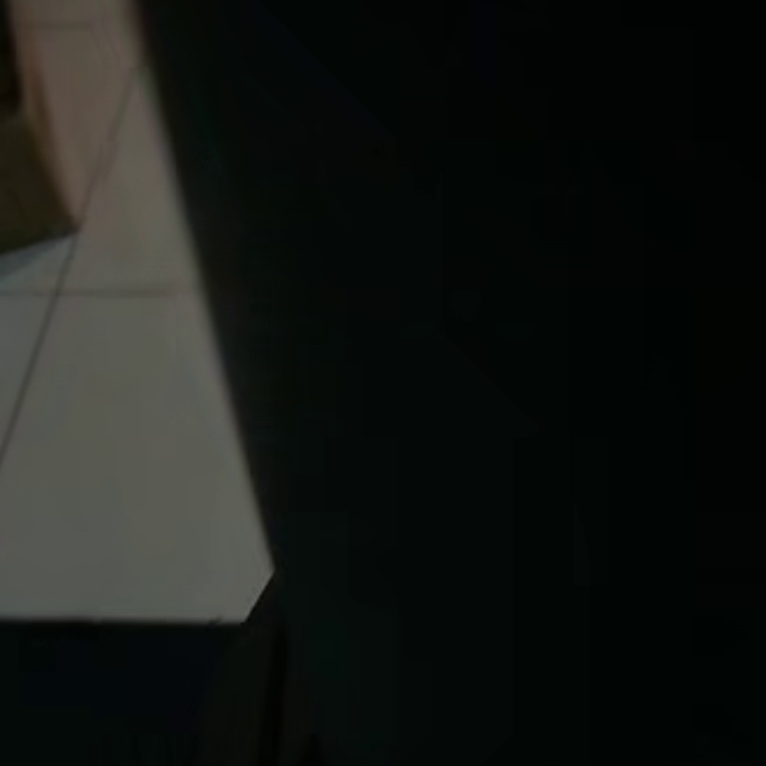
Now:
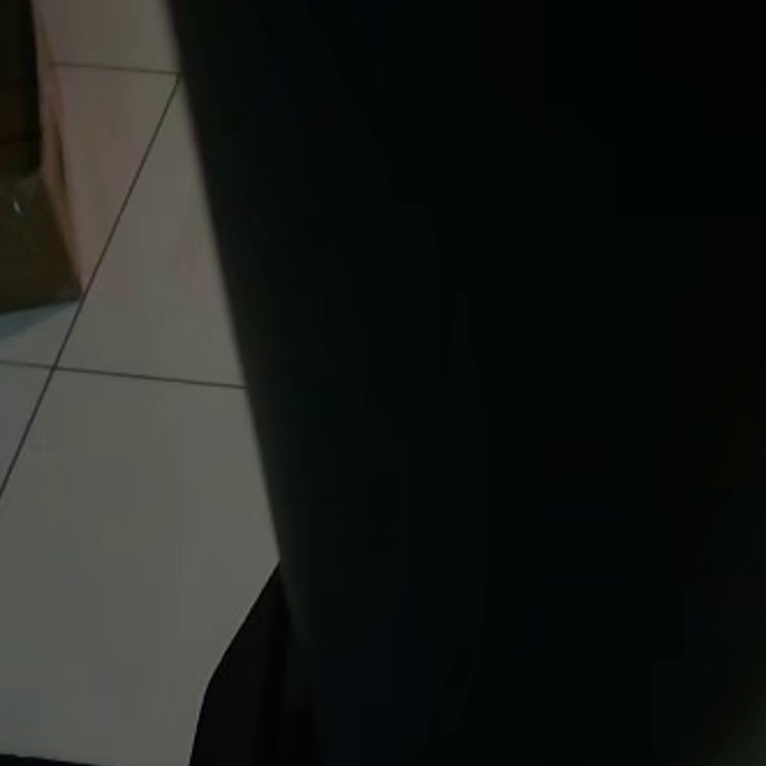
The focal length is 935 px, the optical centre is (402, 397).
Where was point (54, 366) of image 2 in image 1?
[57, 292]
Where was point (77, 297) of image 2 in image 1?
[71, 231]
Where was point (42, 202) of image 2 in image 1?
[28, 139]
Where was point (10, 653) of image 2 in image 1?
[41, 537]
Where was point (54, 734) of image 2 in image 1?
[86, 600]
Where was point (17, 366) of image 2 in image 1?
[23, 296]
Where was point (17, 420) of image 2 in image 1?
[27, 341]
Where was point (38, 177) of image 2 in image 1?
[21, 115]
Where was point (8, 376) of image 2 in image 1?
[15, 305]
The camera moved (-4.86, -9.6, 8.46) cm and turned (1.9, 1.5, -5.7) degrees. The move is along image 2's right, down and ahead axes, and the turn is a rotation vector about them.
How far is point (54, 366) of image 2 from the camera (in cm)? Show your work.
Match in image 1: (57, 292)
Lens distortion: small
Corrected for the turn = (57, 292) rotated by (-1.9, -1.5, 5.7) degrees = (41, 287)
Disparity in y = 287 - 366 = -79 px
Pixels from centre = 287 - 397 = -110 px
Depth = (focal length × move down - pixels from centre × move ahead) / disparity = (935 × (-9.6) - (-110) × 8.46) / (-79) = (-8976 - (-930.6)) / (-79) = -8045.4 / (-79) = 101.8 cm
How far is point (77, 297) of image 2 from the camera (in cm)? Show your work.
Match in image 1: (71, 231)
Lens distortion: small
Corrected for the turn = (71, 231) rotated by (-1.9, -1.5, 5.7) degrees = (62, 228)
Disparity in y = 228 - 297 = -69 px
Pixels from centre = 228 - 397 = -169 px
Depth = (focal length × move down - pixels from centre × move ahead) / disparity = (935 × (-9.6) - (-169) × 8.46) / (-69) = (-8976 - (-1429.74)) / (-69) = -7546.26 / (-69) = 109.4 cm
